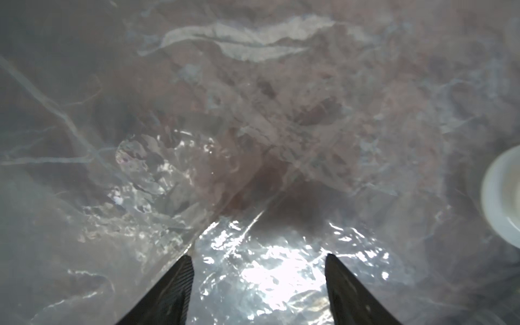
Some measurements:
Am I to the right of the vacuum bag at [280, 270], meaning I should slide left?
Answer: no
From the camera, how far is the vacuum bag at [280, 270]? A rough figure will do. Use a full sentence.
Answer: Seen from the camera, the vacuum bag at [280, 270] lies at a depth of 109 mm.
